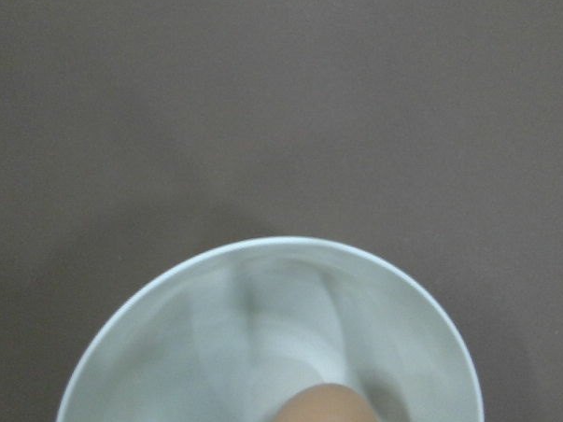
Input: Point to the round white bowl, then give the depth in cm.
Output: [218, 335], 16cm
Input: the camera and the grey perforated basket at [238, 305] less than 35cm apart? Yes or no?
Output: not in this picture
